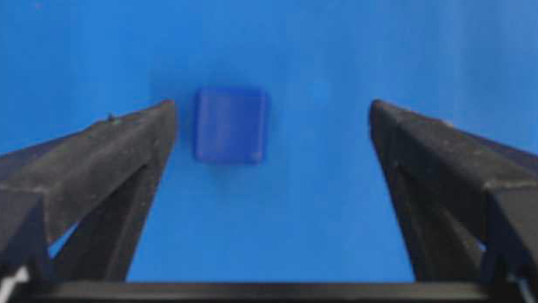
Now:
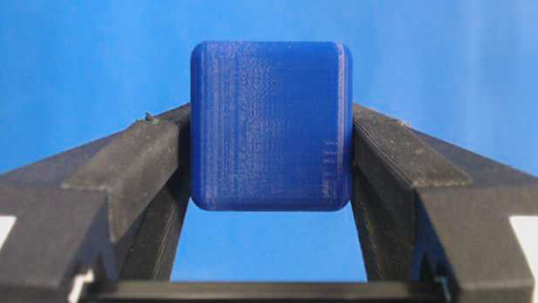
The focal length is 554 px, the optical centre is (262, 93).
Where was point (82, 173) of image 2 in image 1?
on the gripper
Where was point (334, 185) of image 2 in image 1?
moved
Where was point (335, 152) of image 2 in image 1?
moved
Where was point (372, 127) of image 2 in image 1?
on the gripper
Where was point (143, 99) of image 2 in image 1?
hidden
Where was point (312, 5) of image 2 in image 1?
[287, 27]
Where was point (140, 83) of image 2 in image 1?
hidden
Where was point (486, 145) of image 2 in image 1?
hidden
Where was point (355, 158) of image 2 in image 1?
on the gripper
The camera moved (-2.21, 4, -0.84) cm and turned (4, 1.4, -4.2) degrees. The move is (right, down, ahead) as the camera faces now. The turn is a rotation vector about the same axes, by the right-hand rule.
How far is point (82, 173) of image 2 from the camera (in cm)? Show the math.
Match in image 1: it moves with the camera, so can't triangulate
Depth by eye ≈ 9.9 cm
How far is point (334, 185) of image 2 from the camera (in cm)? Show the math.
Match in image 1: it moved, so can't triangulate
Depth by eye ≈ 12.7 cm
